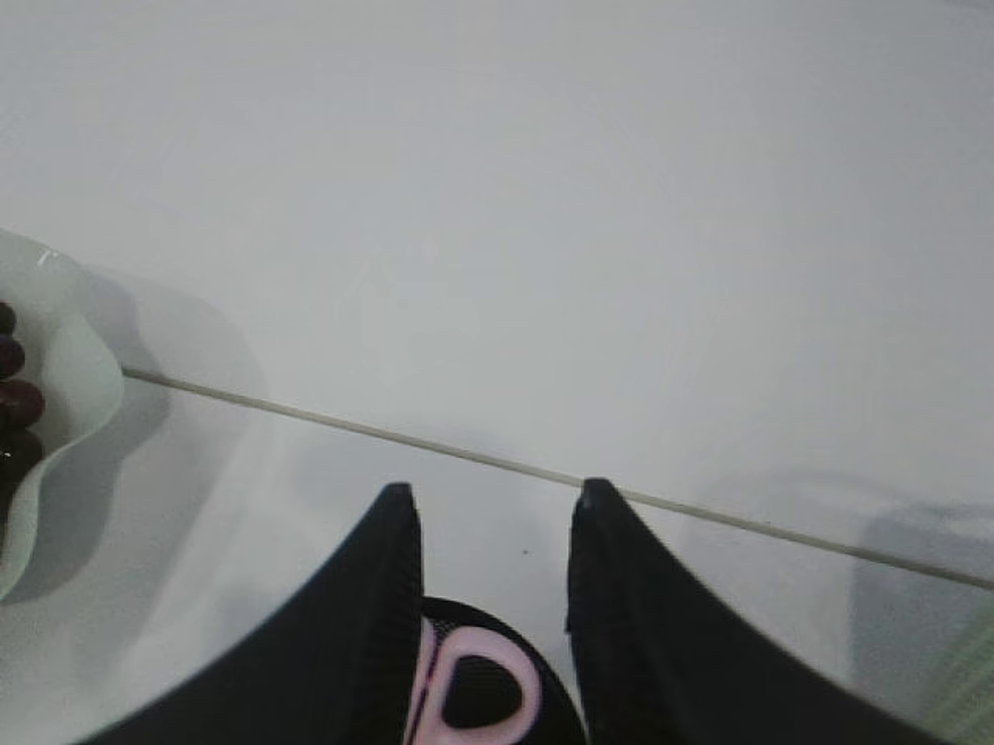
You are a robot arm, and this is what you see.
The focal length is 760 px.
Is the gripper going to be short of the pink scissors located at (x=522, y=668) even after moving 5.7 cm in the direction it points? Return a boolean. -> false
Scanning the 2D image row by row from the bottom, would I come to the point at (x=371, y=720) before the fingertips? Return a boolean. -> true
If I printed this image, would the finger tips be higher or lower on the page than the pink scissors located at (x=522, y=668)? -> higher
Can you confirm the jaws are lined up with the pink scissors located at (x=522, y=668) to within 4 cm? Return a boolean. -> false
